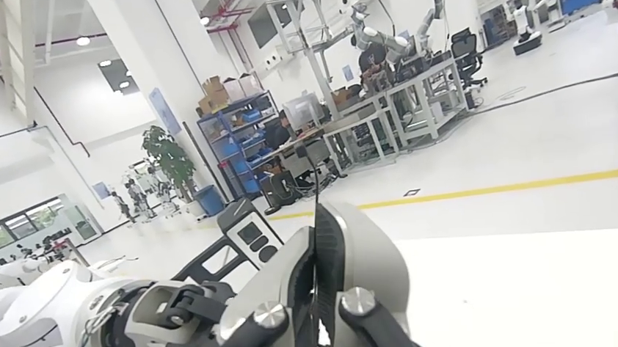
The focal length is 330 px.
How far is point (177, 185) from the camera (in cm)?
608.4
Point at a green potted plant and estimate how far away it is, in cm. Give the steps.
Position in the image: (158, 142)
Opposite edges: (147, 130), (195, 187)
Size in the image = √((195 - 147)² + (187 - 130)²) = 75 px
Physical size ≈ 130.7 cm
Depth = focal length × physical size / size in the image = 330 × 130.7 / 75 = 575.1 cm
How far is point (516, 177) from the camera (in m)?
2.261
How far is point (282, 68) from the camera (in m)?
6.245
